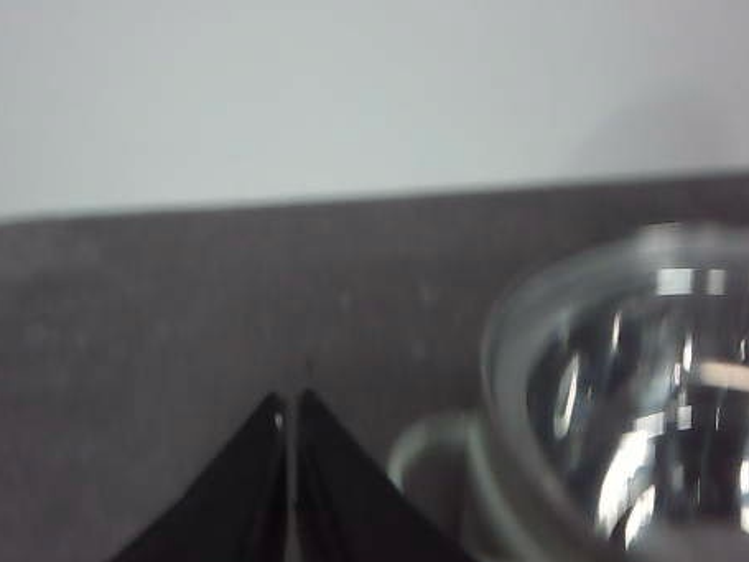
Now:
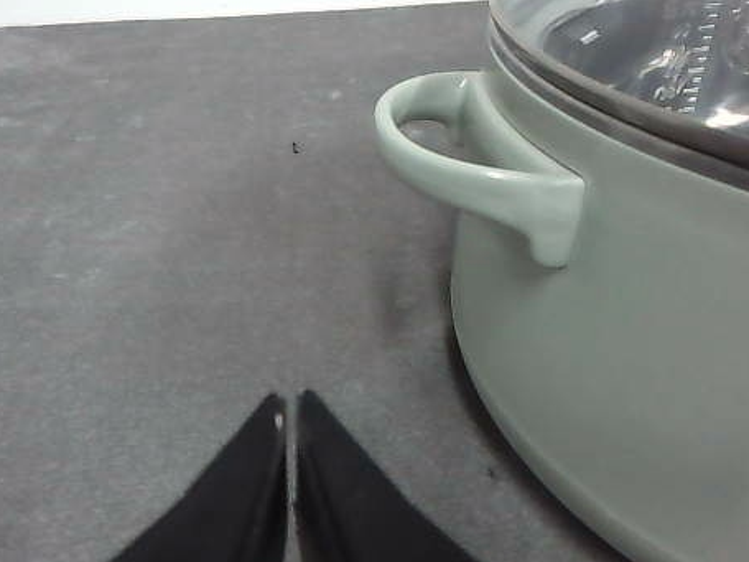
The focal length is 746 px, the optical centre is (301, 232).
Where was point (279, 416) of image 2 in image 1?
on the gripper
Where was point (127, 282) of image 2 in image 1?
hidden
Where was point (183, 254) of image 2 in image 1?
hidden
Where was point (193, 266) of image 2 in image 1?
hidden
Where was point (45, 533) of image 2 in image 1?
out of view
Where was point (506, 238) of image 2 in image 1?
out of view
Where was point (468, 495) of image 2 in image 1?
out of view
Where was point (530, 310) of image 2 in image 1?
out of view
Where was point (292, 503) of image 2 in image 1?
on the gripper
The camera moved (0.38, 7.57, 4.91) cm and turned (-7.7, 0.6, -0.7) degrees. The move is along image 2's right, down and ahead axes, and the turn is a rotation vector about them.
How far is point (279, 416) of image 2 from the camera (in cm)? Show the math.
Same point in image 1: it moves with the camera, so can't triangulate
Depth by eye ≈ 12.4 cm
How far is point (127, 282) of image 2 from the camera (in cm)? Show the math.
Same point in image 1: hidden, so can't triangulate
Depth by eye ≈ 36.6 cm
